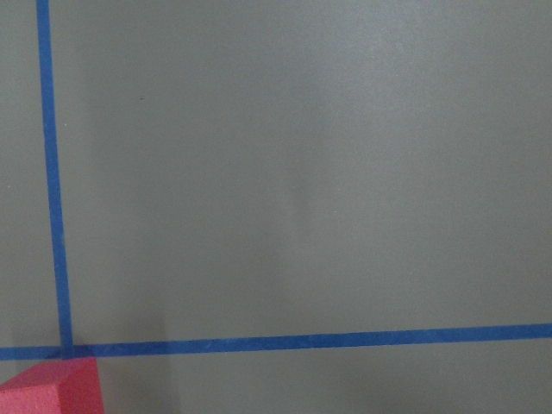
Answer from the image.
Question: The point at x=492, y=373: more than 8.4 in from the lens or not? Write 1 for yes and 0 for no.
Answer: 1

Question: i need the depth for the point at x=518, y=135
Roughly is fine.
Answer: 11 in.

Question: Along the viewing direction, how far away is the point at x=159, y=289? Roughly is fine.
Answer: 12 in.

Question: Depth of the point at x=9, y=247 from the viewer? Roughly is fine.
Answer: 12 in.

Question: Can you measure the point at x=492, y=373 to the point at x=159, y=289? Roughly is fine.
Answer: 10 in.

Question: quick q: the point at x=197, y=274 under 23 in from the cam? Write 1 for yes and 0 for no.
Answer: 1

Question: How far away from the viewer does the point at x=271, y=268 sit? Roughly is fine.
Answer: 12 in.

